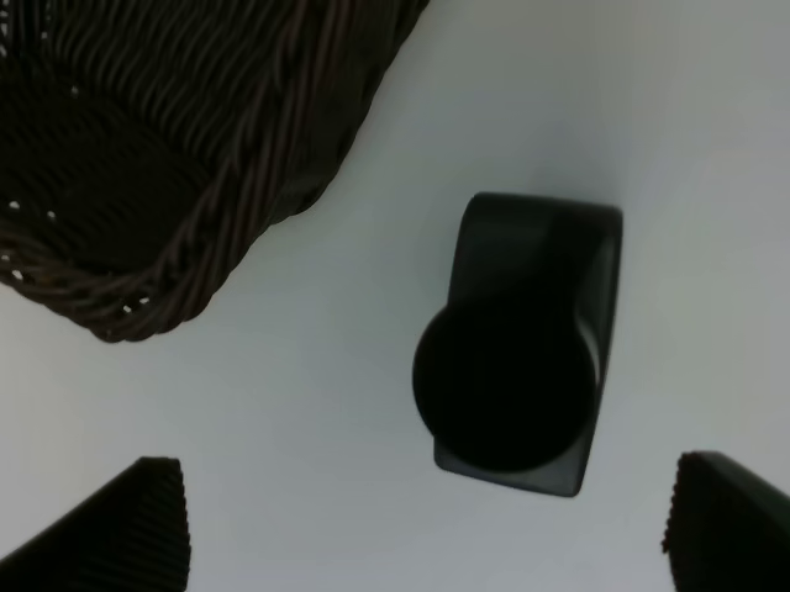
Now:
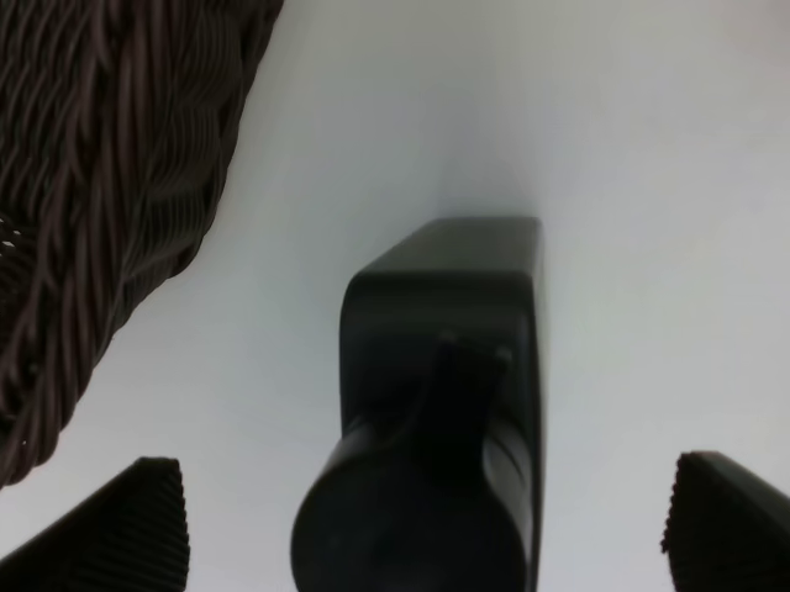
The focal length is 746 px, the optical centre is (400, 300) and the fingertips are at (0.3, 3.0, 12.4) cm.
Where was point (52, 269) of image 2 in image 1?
[240, 156]
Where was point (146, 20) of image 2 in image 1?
out of view
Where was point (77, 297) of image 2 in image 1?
[254, 181]
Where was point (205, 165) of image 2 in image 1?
[345, 121]
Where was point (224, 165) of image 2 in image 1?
[356, 128]
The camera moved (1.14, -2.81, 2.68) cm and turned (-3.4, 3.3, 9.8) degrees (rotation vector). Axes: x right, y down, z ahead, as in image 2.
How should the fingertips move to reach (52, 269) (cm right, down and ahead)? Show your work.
Same point in image 1: (240, 156)
Lens distortion: small
With the camera's turn undone = (240, 156) rotated by (3.4, -3.3, -9.8) degrees = (166, 141)
Parallax in y = 141 - 269 = -128 px
Pixels from centre = 141 - 300 = -159 px
Depth = (focal length · move down - pixels from centre · move ahead) / parallax = (746 · (-2.81) - (-159) · 2.68) / (-128) = (-2096.26 - (-426.12)) / (-128) = -1670.14 / (-128) = 13.0 cm
Right of the camera = (x - centre x) · depth / focal length = (52 - 400) · 13.0 / 746 = -6.1 cm
Down from the camera = (y - centre y) · depth / focal length = (269 - 300) · 13.0 / 746 = -0.5 cm
Offset = (right, down, depth) - fingertips = (-6.1, -0.5, 13.0) - (0.3, 3.0, 12.4) = (-6.4, -3.5, 0.6) cm
Would the fingertips close on that exact spot? no
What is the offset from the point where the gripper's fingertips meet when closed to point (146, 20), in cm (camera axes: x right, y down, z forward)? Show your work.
Same point in image 1: out of view, so can't triangulate
Estimated depth ≈ 12.0 cm
Right of the camera = (x - centre x) · depth / focal length = (146 - 400) · 12.0 / 746 = -4.1 cm
Down from the camera = (y - centre y) · depth / focal length = (20 - 300) · 12.0 / 746 = -4.5 cm
Offset = (right, down, depth) - fingertips = (-4.1, -4.5, 12.0) - (0.3, 3.0, 12.4) = (-4.4, -7.5, -0.4) cm
Would the fingertips close on that exact spot? no
